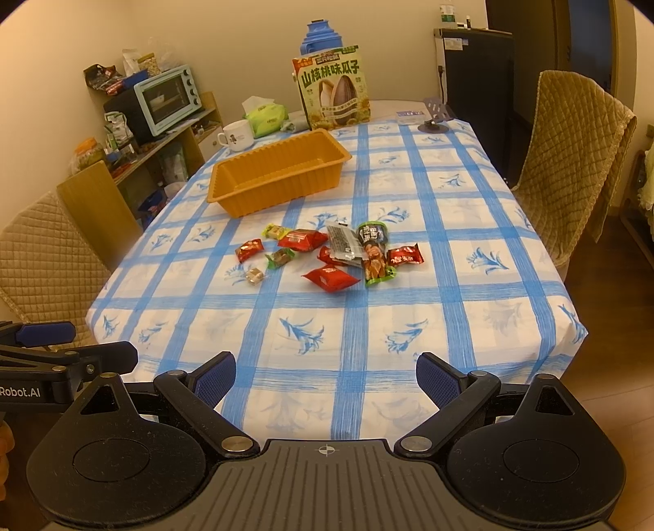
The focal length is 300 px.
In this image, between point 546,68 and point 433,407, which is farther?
point 546,68

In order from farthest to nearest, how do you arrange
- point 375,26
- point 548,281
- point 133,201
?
point 133,201, point 375,26, point 548,281

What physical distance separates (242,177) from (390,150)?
0.355 meters

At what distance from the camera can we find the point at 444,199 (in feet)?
1.600

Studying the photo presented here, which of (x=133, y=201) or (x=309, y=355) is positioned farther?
(x=133, y=201)

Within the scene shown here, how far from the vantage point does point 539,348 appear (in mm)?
281

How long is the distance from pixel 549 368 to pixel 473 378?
1.071 feet

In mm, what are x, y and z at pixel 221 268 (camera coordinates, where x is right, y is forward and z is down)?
(-167, 467, -21)

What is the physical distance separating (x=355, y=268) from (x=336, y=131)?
0.583 metres

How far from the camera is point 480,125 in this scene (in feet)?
3.405

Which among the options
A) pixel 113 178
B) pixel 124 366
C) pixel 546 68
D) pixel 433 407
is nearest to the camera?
pixel 124 366

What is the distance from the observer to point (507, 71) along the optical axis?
33.01 inches

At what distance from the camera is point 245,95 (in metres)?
1.422

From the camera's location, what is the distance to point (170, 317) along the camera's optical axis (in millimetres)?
415

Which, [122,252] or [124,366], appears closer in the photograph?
[124,366]

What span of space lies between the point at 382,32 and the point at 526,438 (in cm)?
159.6

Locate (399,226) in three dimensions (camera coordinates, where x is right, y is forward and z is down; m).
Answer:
(0.112, 0.458, -0.086)

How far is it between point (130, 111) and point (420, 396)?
156.5 centimetres

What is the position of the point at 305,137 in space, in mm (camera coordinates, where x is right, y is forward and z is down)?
(-47, 652, -337)

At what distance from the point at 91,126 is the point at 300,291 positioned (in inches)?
59.03

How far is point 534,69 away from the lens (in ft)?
5.942

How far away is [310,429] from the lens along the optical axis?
0.273 metres

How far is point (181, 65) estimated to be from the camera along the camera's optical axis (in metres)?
1.254
